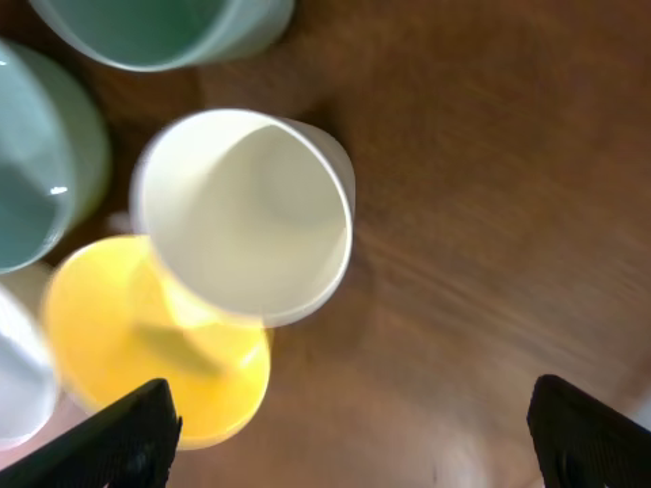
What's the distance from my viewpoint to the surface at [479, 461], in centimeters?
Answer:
26.7
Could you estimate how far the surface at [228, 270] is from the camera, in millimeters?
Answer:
191
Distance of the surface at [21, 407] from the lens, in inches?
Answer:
12.1
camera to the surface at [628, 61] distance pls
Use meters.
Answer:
0.185
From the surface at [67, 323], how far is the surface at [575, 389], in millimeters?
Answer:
248
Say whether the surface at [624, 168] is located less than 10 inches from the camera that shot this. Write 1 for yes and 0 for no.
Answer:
1
